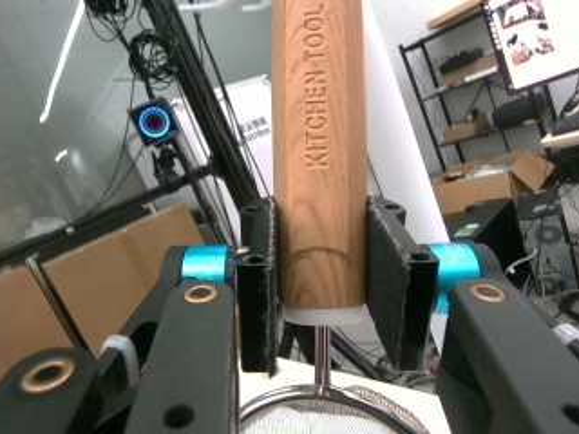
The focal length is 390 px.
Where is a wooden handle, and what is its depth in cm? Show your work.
Location: (319, 102)
Endpoints: (274, 154), (366, 154)
Apparent size = 366 - 274 = 92 px
Real size ~ 2.8 cm
Distance from the camera = focal length * real size / apparent size = 390 * 2.8 / 92 = 11.9 cm
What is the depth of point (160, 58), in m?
1.450
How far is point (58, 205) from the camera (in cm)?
244.2
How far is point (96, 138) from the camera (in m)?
2.604
